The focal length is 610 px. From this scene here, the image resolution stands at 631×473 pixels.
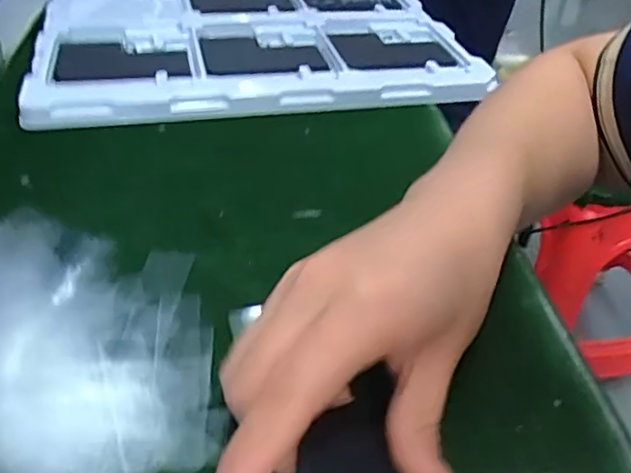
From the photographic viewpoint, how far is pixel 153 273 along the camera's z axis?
0.279 meters

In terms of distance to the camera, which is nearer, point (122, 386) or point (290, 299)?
point (290, 299)

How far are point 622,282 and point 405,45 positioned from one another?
1025mm

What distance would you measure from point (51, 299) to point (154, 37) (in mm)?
274

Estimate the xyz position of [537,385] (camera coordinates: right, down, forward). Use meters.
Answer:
(0.088, 0.059, 0.240)

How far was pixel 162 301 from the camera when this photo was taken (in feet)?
0.869

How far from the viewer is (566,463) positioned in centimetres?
21.5

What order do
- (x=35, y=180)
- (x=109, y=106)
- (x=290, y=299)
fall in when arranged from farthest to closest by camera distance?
(x=109, y=106), (x=35, y=180), (x=290, y=299)

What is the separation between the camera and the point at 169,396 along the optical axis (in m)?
0.228

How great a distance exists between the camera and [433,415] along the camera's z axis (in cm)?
20.4

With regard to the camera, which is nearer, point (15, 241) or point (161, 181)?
point (15, 241)

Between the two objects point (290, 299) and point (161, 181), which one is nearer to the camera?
point (290, 299)

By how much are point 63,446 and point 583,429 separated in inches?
7.33

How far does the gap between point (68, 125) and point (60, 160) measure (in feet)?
0.098

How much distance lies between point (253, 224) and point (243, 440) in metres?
0.150

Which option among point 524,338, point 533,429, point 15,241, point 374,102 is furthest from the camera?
point 374,102

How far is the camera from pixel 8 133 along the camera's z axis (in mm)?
366

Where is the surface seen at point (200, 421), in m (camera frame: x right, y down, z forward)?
(-0.041, 0.066, 0.221)

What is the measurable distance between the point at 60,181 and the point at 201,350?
147mm

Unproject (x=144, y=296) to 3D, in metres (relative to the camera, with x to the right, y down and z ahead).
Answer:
(-0.074, 0.026, 0.267)

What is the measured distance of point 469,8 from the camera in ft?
3.354

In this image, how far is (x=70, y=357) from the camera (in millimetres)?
238

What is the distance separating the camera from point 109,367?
23.6cm
